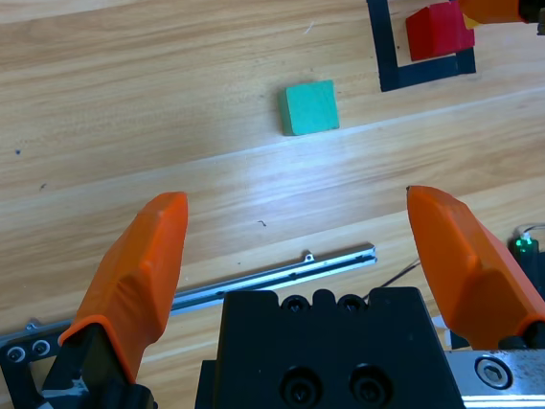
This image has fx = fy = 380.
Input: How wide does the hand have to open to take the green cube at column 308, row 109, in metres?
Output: 0.046 m.
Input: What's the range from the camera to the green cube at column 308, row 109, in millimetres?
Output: 307 mm.
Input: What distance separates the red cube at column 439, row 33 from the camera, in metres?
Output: 0.317 m.
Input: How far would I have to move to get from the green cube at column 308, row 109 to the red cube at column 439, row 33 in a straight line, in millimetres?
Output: 131 mm.
